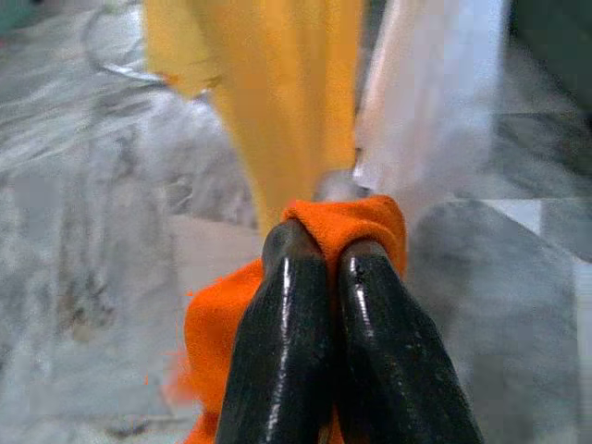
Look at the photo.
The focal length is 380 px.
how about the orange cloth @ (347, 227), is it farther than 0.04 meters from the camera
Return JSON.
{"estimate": true}
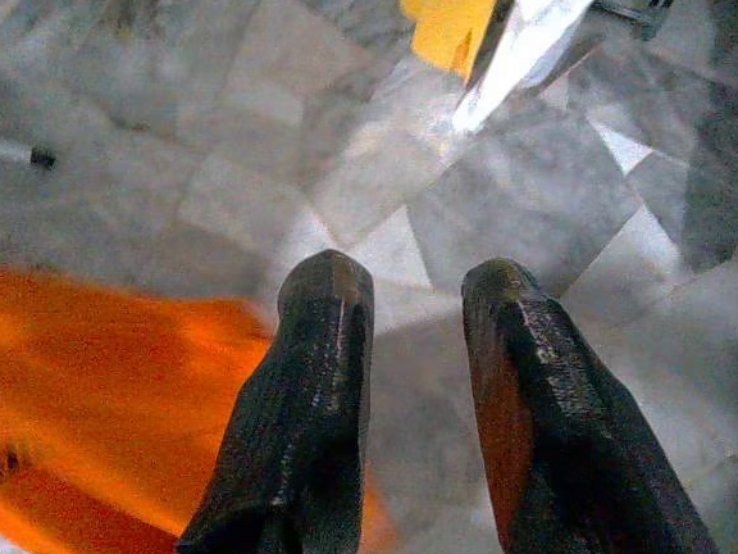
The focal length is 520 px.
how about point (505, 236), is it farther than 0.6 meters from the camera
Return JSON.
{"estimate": true}
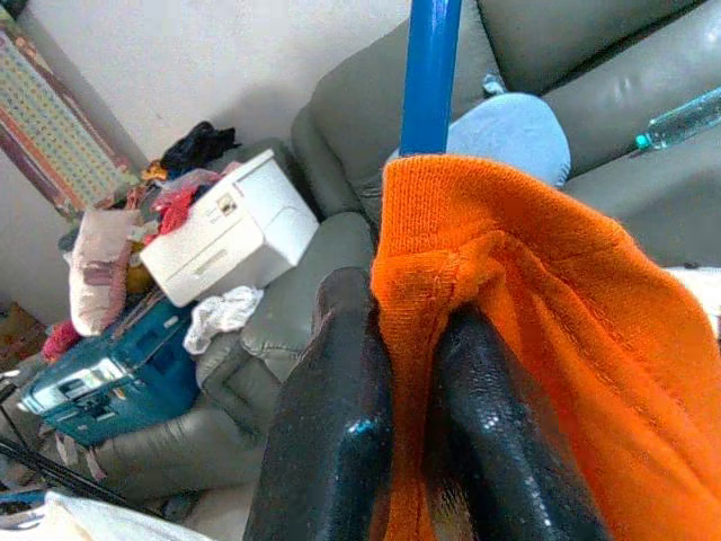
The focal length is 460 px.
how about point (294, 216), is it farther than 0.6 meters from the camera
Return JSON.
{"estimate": true}
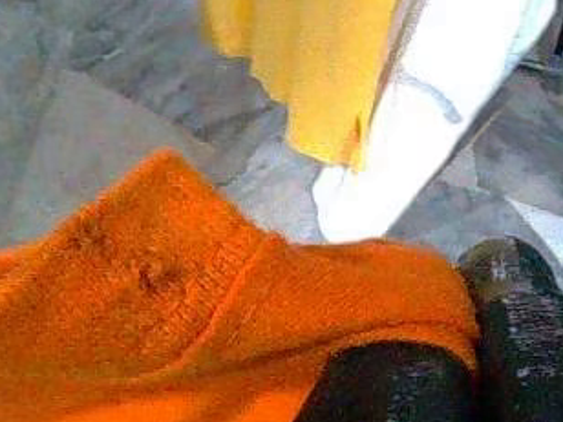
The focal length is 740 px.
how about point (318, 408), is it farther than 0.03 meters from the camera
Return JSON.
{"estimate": true}
